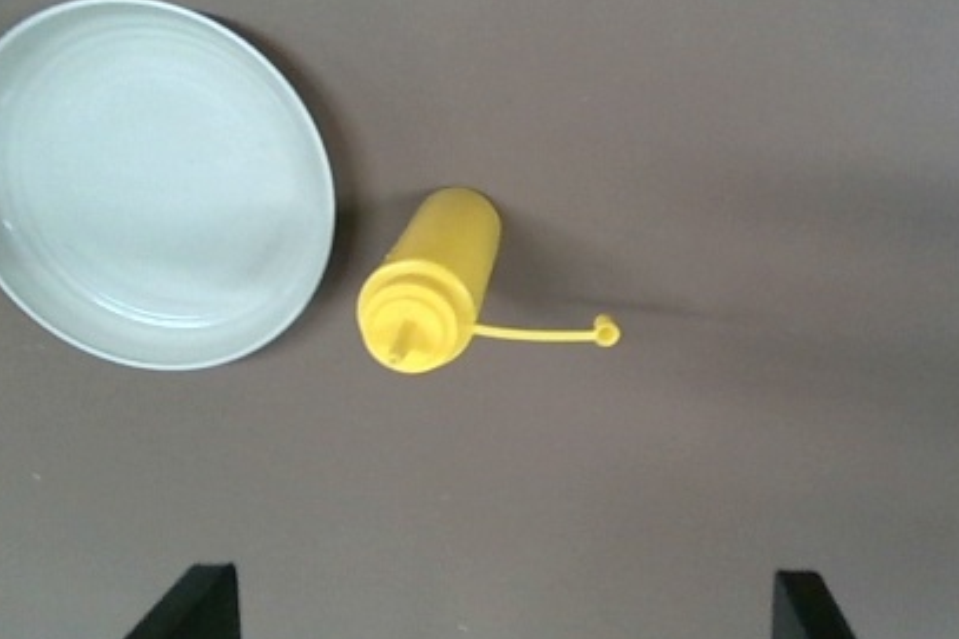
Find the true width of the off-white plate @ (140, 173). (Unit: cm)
19.9

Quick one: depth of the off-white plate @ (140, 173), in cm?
48.5

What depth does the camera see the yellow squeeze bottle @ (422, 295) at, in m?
0.353

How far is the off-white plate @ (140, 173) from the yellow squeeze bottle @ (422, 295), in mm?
226

